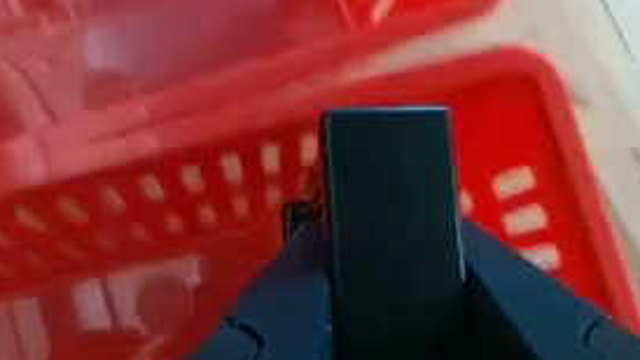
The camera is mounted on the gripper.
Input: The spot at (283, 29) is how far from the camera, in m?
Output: Around 0.183 m.
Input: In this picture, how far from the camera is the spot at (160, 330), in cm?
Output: It's 16.8 cm away.
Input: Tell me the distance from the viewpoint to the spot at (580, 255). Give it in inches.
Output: Close to 5.0 in.
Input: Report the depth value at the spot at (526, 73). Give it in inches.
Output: Its depth is about 4.9 in.
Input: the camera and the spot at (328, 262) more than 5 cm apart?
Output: yes
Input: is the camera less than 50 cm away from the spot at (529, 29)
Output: yes
